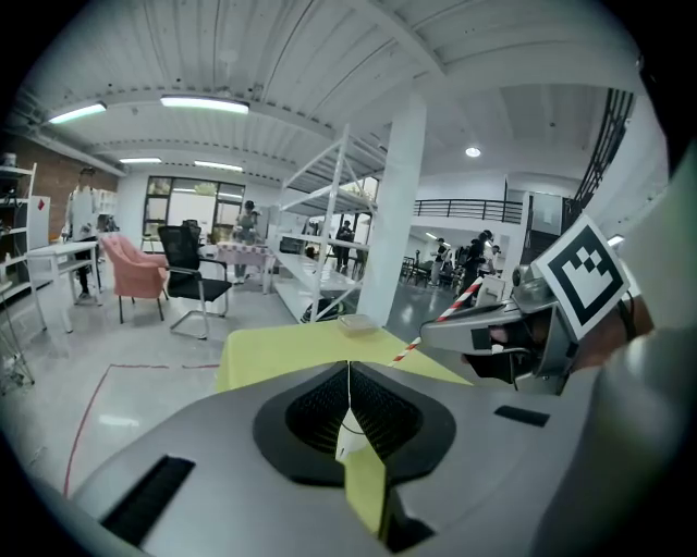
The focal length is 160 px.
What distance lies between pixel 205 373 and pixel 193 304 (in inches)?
52.91

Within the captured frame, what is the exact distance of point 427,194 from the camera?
19.749 ft

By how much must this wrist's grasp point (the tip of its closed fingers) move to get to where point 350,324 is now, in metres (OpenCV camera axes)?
(0.006, 0.127, 0.540)

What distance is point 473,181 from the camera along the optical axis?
4694mm

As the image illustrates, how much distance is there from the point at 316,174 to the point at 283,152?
218.9 centimetres

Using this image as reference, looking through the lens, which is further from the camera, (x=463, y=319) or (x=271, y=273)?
(x=271, y=273)

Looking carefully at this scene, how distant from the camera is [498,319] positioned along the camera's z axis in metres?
0.10

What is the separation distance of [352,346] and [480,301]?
312.5 cm

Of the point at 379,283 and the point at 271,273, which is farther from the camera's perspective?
the point at 271,273

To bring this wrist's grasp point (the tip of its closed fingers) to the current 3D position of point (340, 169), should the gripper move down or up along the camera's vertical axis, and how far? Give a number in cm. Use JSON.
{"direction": "up", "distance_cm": 92.2}

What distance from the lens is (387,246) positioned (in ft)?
4.43

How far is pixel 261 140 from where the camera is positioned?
8.393ft

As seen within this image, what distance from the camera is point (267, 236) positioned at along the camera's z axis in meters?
5.08

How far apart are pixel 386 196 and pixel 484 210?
5.96 meters

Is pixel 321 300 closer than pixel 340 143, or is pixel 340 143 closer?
pixel 340 143

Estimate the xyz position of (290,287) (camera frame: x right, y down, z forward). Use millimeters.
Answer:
(-933, 127, 2651)

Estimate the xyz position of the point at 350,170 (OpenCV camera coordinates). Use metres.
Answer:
(0.029, -0.894, 1.196)

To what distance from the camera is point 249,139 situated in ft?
8.13

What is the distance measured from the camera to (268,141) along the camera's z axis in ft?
8.60

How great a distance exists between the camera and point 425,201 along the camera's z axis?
6.16 m

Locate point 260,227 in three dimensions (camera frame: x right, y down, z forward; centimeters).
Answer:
(-281.2, -171.8, 493.7)

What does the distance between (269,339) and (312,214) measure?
2.61 metres

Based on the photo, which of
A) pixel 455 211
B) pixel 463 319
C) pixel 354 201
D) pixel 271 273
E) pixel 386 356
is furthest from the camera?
pixel 455 211

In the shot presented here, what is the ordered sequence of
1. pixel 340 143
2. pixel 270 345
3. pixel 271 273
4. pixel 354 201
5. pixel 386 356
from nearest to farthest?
pixel 270 345
pixel 386 356
pixel 340 143
pixel 354 201
pixel 271 273

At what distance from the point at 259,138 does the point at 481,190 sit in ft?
22.92

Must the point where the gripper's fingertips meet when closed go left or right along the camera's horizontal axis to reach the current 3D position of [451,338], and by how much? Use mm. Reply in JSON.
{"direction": "right", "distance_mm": 91}

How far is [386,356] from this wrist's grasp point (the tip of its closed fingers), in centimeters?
52.6
